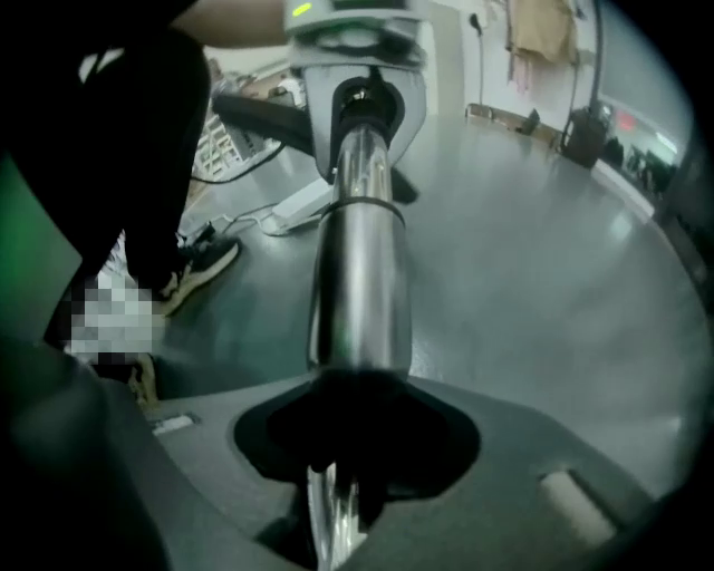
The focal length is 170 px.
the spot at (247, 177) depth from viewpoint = 77.6 centimetres.
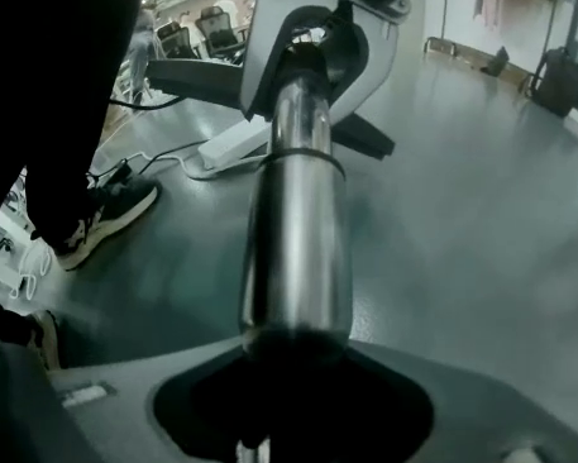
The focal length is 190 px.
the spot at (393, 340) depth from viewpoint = 15.5 centimetres.
